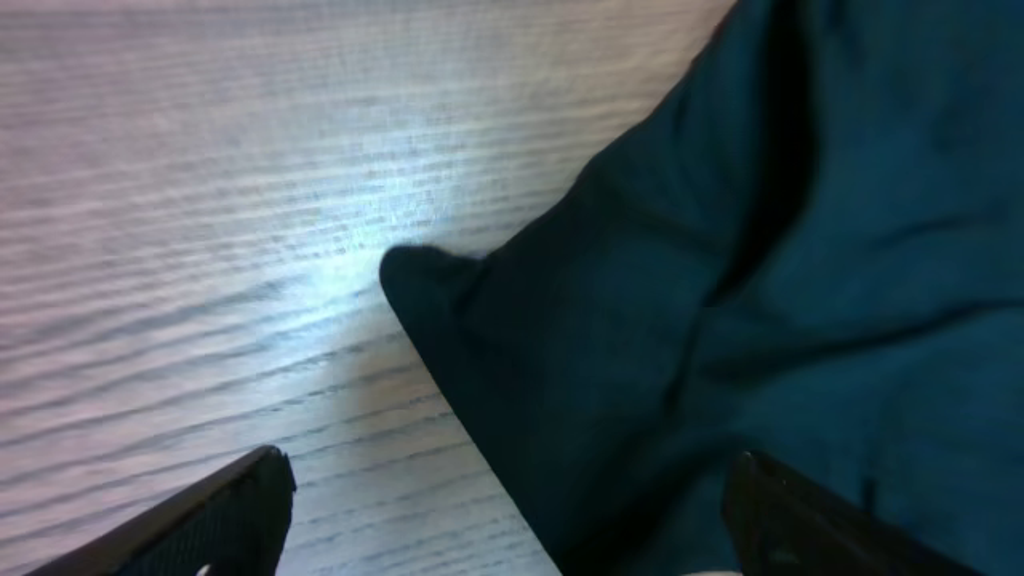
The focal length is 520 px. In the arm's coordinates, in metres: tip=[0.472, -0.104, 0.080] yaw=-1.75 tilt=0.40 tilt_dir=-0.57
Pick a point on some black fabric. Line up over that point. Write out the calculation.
Black fabric: pixel (756, 296)
Where the gripper would land: (468, 374)
Gap right in the picture ≈ 0.098 m
Gap up in the picture ≈ 0.027 m
Picture right, in the arm's axes = (cos(yaw), sin(yaw)) = (cos(-1.75), sin(-1.75)) = (-0.178, -0.984)
Picture up, in the arm's axes = (-sin(yaw), cos(yaw)) = (0.984, -0.178)
Move = gap right × picture right + gap up × picture up = 0.098 × (-0.178, -0.984) + 0.027 × (0.984, -0.178) = (0.009, -0.101) m
New position = tip + move = (0.472, -0.104) + (0.009, -0.101) = (0.481, -0.205) m
Distance to move = √(0.009² + (-0.101)²) = 0.101 m
Lined up to begin with (within 0.02 m)? 0.101 ≥ 0.02, so no
